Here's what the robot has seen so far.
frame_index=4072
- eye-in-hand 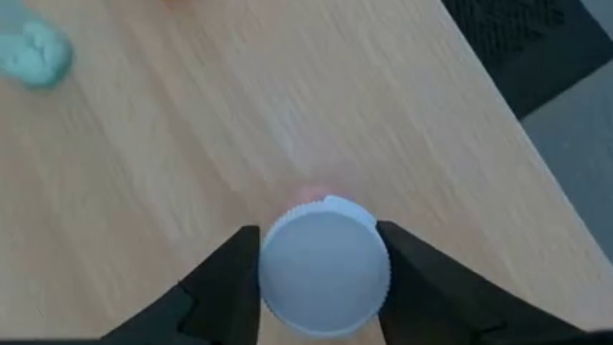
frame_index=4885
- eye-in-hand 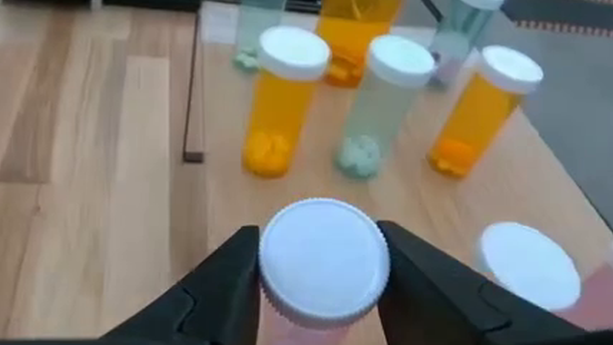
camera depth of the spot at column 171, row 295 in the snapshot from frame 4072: 7.0 centimetres.
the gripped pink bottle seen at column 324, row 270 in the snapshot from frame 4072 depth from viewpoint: 8.9 centimetres.
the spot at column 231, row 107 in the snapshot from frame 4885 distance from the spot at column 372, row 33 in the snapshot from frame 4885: 8.5 centimetres.
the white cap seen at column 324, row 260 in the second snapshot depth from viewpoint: 9.4 centimetres.
